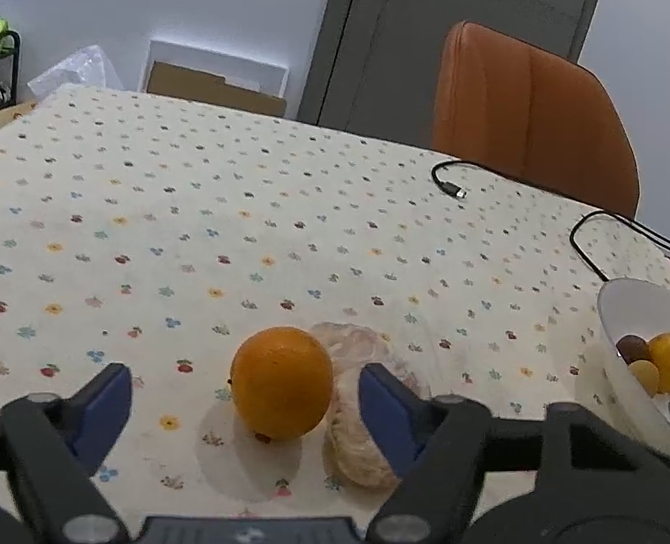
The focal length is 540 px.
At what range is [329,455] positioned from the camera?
208 millimetres

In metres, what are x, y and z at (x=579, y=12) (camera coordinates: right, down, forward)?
(0.900, -0.885, 1.589)

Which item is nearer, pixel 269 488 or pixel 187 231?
pixel 269 488

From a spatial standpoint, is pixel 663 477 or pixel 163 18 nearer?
pixel 663 477

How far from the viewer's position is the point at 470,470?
8.0 centimetres

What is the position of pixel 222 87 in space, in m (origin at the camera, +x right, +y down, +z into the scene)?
(-0.349, -0.592, 1.611)

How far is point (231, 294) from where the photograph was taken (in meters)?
0.275

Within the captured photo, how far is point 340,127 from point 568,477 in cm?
177.8

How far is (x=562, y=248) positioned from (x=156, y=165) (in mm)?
366

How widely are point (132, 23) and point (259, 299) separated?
1.611 meters

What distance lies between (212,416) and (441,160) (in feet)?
1.423

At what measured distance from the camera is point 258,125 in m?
0.501

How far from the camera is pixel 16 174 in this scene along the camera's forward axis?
0.995ft

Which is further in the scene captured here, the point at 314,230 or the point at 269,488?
the point at 314,230

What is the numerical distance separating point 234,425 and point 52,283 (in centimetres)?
11.7

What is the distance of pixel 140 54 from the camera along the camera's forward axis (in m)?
1.577

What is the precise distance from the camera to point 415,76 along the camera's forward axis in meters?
1.696

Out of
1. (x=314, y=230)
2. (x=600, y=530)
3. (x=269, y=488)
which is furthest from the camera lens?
(x=314, y=230)

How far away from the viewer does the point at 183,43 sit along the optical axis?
1570 millimetres

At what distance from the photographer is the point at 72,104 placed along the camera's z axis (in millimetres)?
428

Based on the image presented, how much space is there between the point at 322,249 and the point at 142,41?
60.97 inches

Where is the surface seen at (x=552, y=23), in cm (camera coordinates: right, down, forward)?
(79.0, -83.9, 160.9)

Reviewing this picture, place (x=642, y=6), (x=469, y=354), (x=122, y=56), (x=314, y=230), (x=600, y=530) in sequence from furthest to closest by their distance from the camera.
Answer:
(x=122, y=56) > (x=642, y=6) > (x=314, y=230) > (x=469, y=354) > (x=600, y=530)
